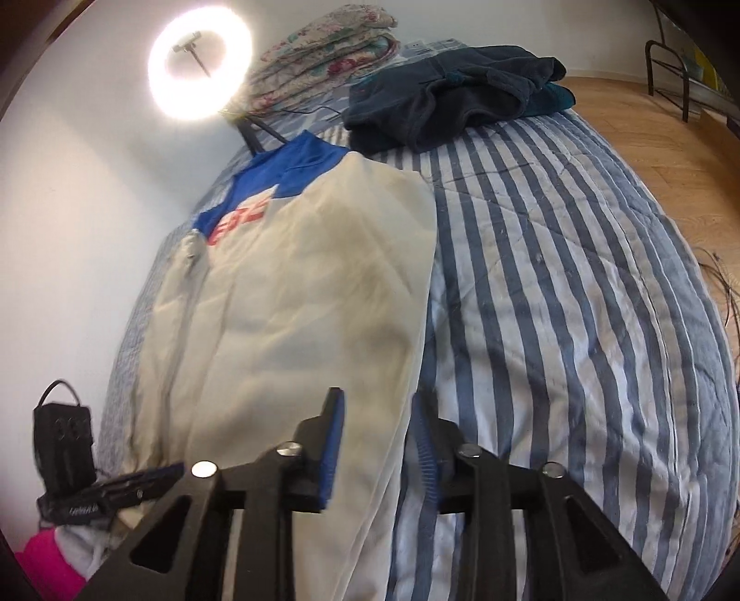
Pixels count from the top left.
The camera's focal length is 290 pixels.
Q1. whats closer to the camera point (285, 96) or point (198, 221)
A1. Point (198, 221) sits closer.

Q2. Depth check: is point (417, 149) in front of point (242, 199) from the camera's point of view?
A2. yep

Q3. Please estimate how far point (387, 387) lies from point (285, 96). Report lengths in inches.
A3. Approximately 47.3 inches.

Q4. Compute the depth of point (387, 387) in camera coordinates. Report lengths in inches.
A4. 6.4 inches.

Q5. What's the difference between how far point (422, 234) is and how far point (592, 414) is from the camera in inches?
A5. Around 4.0 inches deeper.

Q6. Work out how far point (198, 221) is from point (242, 199). Report lengths in inches.
A6. About 5.7 inches, straight-line.

